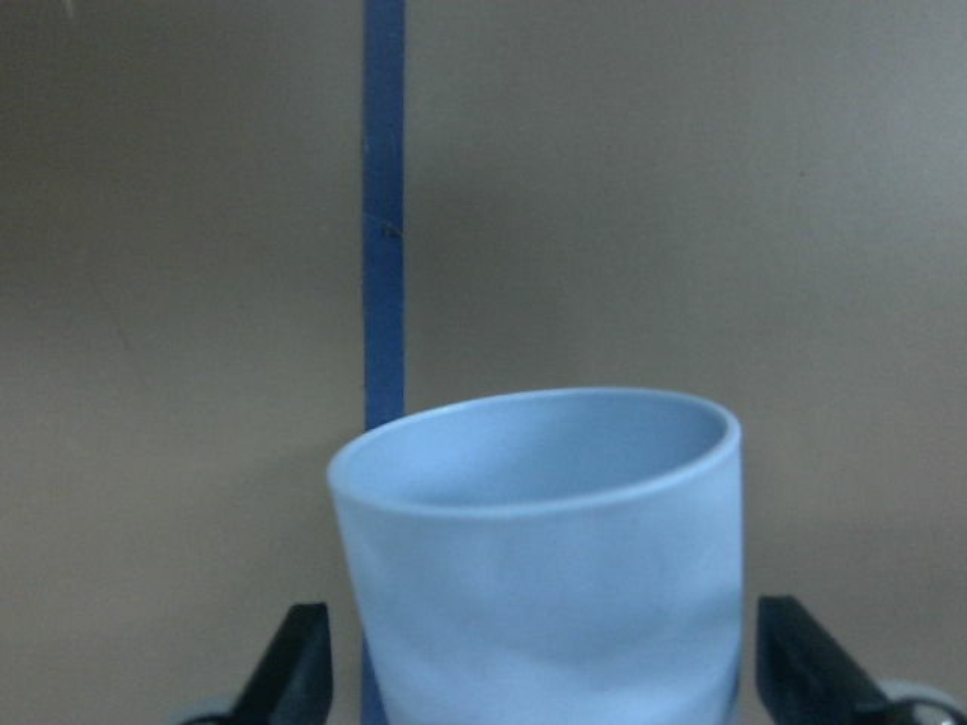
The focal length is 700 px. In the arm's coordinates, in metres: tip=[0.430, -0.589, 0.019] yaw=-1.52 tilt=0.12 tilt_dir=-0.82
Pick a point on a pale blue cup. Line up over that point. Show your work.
Pale blue cup: pixel (546, 559)
Going straight down, the gripper lands at: (538, 616)
Gap right in the image ≈ -0.002 m
Gap up in the image ≈ 0.020 m
Image right, in the arm's axes = (cos(yaw), sin(yaw)) = (cos(-1.52), sin(-1.52)) = (0.051, -0.999)
Image up, in the arm's axes = (-sin(yaw), cos(yaw)) = (0.999, 0.051)
Move = gap right × image right + gap up × image up = -0.002 × (0.051, -0.999) + 0.020 × (0.999, 0.051) = (0.020, 0.003) m
Target = tip + move = (0.430, -0.589) + (0.020, 0.003) = (0.450, -0.586) m
Distance to move = √(0.020² + 0.003²) = 0.02022 m
Lined up already (within 0.02 m)? 0.02022 ≥ 0.02, so no
